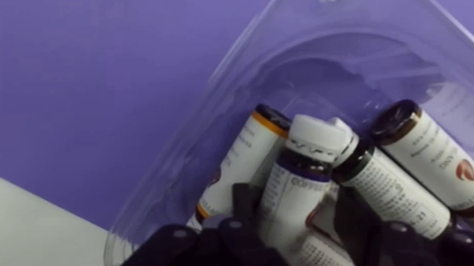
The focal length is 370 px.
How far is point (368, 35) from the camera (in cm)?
16.9
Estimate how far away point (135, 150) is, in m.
0.19
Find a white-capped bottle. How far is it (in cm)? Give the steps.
Position in the image: (248, 162)
Edges: (222, 162), (262, 186)
Apparent size = √((262 − 222)² + (186 − 162)²) = 47 px
Physical size ≈ 2.1 cm
Distance from the camera = focal length × physical size ÷ apparent size = 370 × 2.1 ÷ 47 = 16.5 cm
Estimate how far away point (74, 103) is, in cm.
18.1
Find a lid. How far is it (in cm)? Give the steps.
Position in the image: (314, 136)
Edges: (290, 129), (341, 148)
Apparent size = √((341 − 290)² + (148 − 129)²) = 54 px
Physical size ≈ 2.2 cm
Distance from the camera = focal length × physical size ÷ apparent size = 370 × 2.2 ÷ 54 = 15.1 cm
